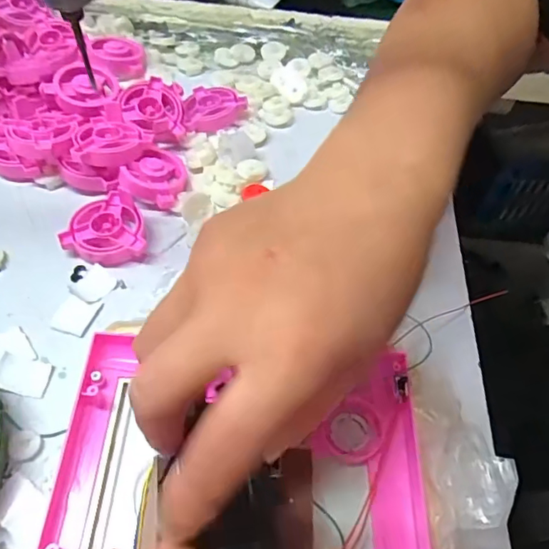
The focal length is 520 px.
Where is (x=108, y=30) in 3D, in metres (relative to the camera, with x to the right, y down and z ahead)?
(-0.155, -0.227, 0.483)

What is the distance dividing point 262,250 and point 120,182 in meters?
0.219

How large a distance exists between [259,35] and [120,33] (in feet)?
0.428

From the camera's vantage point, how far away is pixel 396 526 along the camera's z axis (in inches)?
9.01

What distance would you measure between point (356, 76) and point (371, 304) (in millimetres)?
357

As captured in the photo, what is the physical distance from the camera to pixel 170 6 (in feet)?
1.677

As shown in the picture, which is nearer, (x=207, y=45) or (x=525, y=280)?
(x=207, y=45)

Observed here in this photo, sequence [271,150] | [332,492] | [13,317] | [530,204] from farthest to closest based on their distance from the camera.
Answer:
1. [530,204]
2. [271,150]
3. [13,317]
4. [332,492]

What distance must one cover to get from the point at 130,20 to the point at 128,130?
181mm

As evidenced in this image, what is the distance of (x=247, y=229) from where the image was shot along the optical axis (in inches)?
7.24

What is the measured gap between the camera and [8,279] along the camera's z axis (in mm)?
333

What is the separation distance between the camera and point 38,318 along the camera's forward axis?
12.46 inches

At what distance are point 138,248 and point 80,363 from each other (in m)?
0.082

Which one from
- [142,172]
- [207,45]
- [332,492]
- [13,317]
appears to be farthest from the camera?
[207,45]

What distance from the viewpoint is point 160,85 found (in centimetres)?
41.4

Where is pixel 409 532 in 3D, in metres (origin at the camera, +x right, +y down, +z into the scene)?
(0.059, 0.113, 0.227)

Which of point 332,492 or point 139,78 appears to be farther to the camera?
point 139,78

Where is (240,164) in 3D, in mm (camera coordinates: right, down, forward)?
(-26, -84, 397)

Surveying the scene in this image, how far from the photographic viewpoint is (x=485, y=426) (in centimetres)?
29.9

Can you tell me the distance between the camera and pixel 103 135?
363 mm

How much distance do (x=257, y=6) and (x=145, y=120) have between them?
0.702ft

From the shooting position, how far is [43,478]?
0.870ft

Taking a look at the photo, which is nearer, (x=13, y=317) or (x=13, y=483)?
(x=13, y=483)
